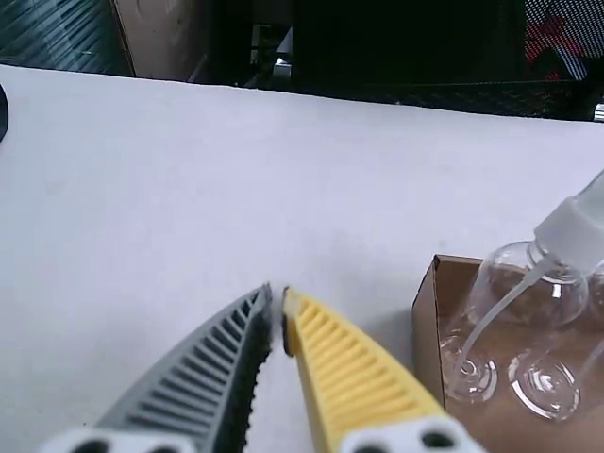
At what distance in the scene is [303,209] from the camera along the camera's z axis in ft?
1.030

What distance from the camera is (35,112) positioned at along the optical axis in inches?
13.70

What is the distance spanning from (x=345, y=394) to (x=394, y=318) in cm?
18.5

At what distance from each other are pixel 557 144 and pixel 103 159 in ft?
1.267

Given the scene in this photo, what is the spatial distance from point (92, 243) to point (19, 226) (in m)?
0.051

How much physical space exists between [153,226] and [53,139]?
12.0 cm

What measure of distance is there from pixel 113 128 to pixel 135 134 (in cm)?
1.8

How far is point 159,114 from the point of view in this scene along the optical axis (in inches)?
14.28

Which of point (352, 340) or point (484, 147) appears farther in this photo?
point (484, 147)

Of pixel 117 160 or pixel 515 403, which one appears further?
pixel 117 160

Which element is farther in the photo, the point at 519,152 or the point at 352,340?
the point at 519,152

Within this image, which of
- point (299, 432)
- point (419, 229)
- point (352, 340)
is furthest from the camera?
point (419, 229)

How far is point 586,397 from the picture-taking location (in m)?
0.233

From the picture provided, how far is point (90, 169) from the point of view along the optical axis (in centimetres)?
31.8

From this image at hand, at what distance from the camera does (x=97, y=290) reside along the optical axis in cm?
25.9

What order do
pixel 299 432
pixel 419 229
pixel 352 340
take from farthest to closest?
pixel 419 229
pixel 299 432
pixel 352 340

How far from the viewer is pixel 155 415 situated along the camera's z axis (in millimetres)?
83

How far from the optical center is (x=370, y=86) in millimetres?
606

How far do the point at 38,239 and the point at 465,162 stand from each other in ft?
1.070

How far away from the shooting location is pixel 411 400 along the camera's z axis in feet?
0.285

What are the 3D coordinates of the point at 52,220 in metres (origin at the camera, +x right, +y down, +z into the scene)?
(-0.160, -0.001, 0.287)

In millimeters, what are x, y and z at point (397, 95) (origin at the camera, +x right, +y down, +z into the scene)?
(147, -177, 603)

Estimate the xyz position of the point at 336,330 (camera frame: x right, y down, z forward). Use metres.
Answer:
(0.011, 0.028, 0.110)
